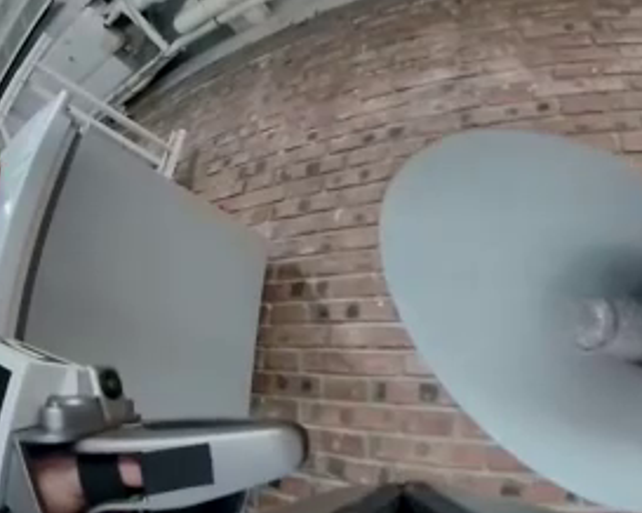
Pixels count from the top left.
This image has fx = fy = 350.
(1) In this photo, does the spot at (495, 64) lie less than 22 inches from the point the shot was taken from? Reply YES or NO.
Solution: NO.
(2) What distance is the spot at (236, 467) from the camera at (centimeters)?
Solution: 14.9 centimeters.
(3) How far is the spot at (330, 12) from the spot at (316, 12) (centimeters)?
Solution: 8.5 centimeters.
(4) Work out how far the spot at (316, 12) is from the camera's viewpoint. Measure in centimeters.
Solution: 136.6 centimeters.
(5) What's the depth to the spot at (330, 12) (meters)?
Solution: 1.313 meters.
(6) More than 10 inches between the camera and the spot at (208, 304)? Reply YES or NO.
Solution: YES.
